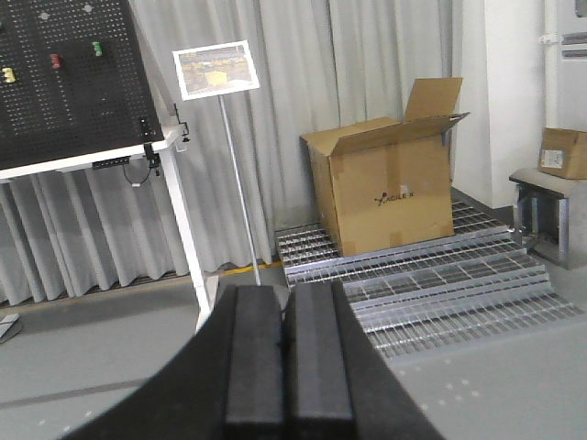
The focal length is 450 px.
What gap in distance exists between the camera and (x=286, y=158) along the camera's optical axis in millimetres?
2445

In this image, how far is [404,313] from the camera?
5.662 ft

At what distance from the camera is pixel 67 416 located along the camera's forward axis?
1.576 meters

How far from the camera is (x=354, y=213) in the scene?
6.108ft

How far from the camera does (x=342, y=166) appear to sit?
70.93 inches

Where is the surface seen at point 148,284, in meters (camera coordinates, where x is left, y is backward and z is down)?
(0.728, -2.451, 0.456)

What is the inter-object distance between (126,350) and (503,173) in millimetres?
2042

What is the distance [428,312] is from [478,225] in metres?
0.532

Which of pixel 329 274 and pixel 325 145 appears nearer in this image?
pixel 329 274

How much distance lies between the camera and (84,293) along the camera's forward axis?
245.5cm

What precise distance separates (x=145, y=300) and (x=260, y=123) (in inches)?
42.60

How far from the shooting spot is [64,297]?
246.1 centimetres

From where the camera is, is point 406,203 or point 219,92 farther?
point 406,203

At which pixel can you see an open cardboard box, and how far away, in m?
[385, 192], 1.857 m

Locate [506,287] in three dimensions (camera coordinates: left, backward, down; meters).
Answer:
(-0.857, -1.752, 0.335)

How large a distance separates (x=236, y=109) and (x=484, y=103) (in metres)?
1.265

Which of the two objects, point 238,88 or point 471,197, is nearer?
point 238,88

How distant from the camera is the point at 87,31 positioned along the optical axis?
1492 mm
